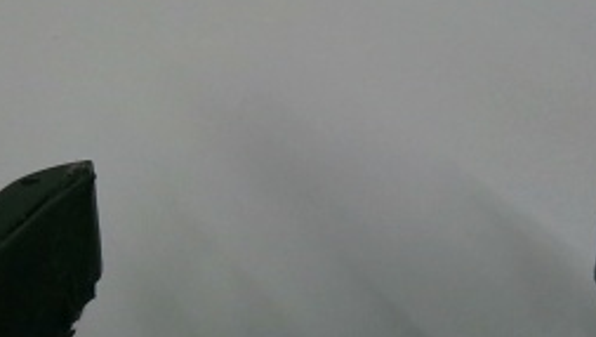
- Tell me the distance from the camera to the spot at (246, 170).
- about 15.4 centimetres
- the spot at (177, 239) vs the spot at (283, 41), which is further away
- the spot at (283, 41)
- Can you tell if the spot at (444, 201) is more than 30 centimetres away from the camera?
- no
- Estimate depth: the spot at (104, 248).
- about 13.9 centimetres
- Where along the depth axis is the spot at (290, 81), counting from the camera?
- about 17.6 centimetres
